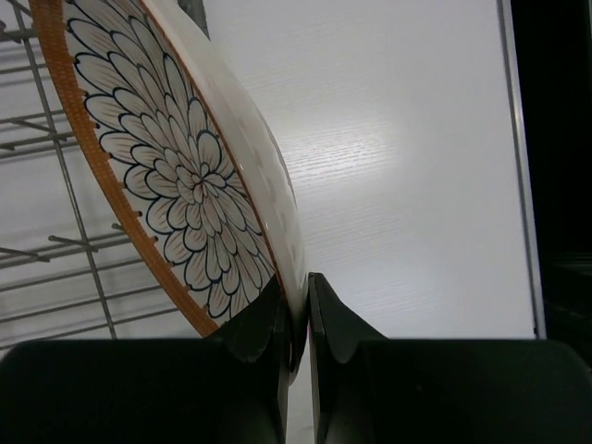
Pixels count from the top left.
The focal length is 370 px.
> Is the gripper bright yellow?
No, the gripper is black.
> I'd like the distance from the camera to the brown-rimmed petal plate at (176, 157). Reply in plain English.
Depth: 8.7 inches.
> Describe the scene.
A dark gripper is at a patterned plate with a brown rim and dark-outlined petals, seen at a steep tilt. A grey wire rack is on the left, over a pale flat surface. The area along the right side is very dark.
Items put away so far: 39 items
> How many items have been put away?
39 items.
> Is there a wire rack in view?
Yes, there is.
